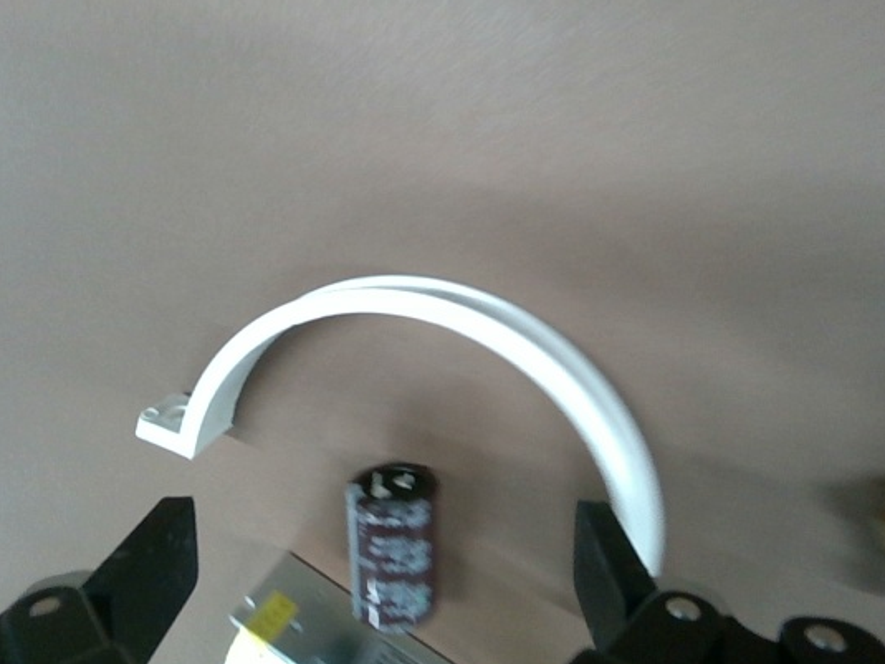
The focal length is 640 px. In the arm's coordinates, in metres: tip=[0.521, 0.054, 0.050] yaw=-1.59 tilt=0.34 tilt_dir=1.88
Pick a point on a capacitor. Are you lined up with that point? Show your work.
Capacitor: pixel (396, 542)
Spot straight below the gripper: (448, 443)
Offset right in the image ≈ -0.011 m
Offset up in the image ≈ -0.024 m
Image right, in the arm's axes = (cos(yaw), sin(yaw)) = (cos(-1.59), sin(-1.59)) = (-0.019, -1.000)
Image up, in the arm's axes = (-sin(yaw), cos(yaw)) = (1.000, -0.019)
Move = offset right * image right + offset up * image up = -0.011 * (-0.019, -1.000) + (-0.024) * (1.000, -0.019) = (-0.024, 0.011) m
New position = tip + move = (0.521, 0.054) + (-0.024, 0.011) = (0.497, 0.065) m
Length of the move = sqrt((-0.024)^2 + 0.011^2) = 0.026 m
Lined up (within 0.02 m)? 0.026 >= 0.02, so no
